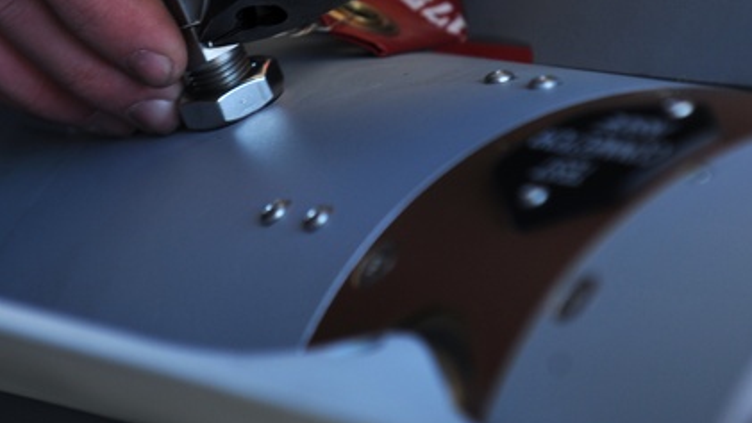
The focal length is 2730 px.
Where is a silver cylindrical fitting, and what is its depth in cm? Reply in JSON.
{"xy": [213, 65], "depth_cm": 61.7}
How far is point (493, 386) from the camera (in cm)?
49.7
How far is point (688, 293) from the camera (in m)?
0.488
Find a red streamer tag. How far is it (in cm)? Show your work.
Position in the image: (415, 15)
Opposite edges: (324, 16), (531, 50)
Span in pixels = √((531 - 324)² + (50 - 16)²) = 210 px
Actual span ≈ 5.0 cm
Distance = focal length × actual span / span in pixels = 2730 × 5.0 / 210 = 65.0 cm
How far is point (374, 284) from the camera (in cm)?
53.0
